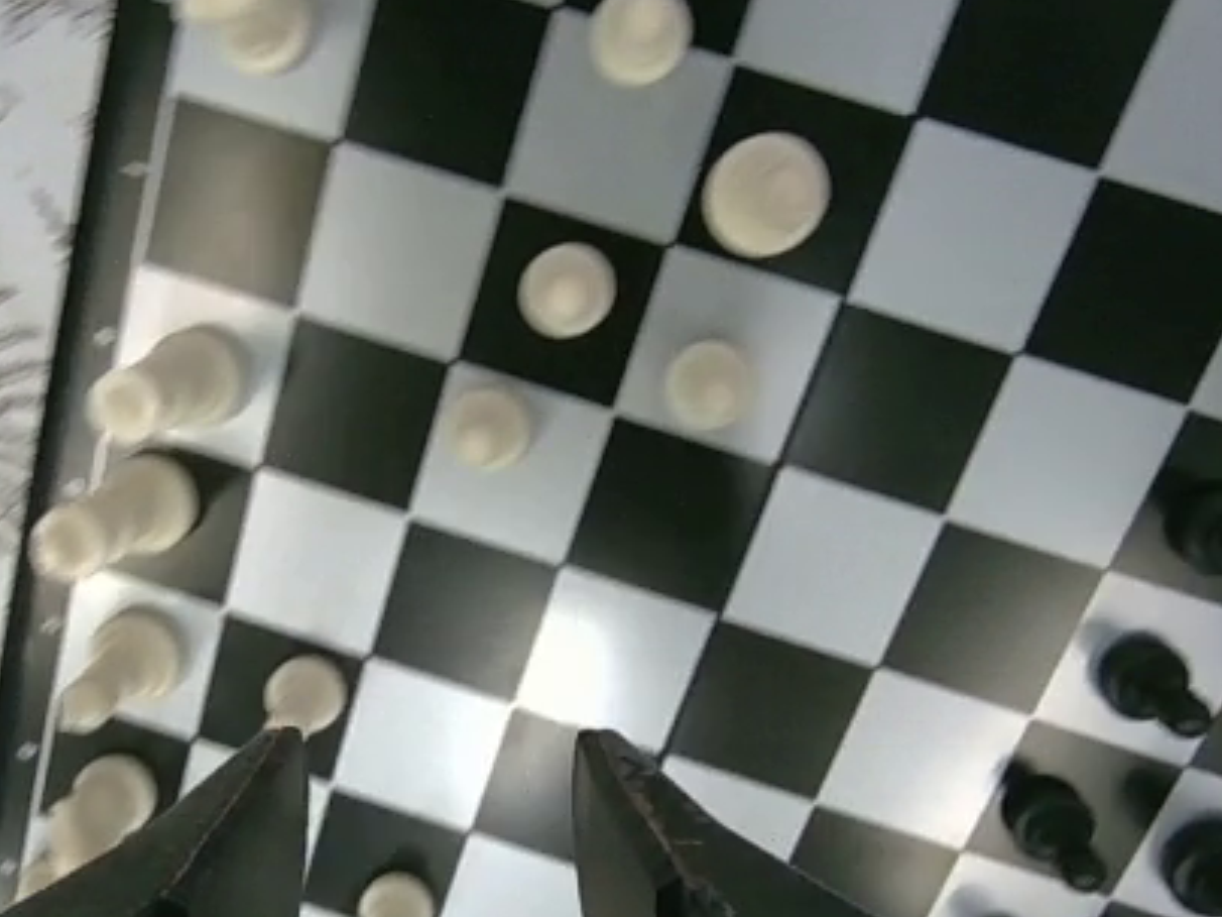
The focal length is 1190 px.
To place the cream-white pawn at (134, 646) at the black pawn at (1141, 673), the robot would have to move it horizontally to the right in the image.
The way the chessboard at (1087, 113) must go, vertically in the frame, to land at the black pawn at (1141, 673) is down.
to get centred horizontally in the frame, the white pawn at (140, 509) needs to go right.
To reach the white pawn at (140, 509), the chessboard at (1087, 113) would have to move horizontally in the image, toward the left.
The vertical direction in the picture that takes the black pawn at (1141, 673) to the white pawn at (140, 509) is up.
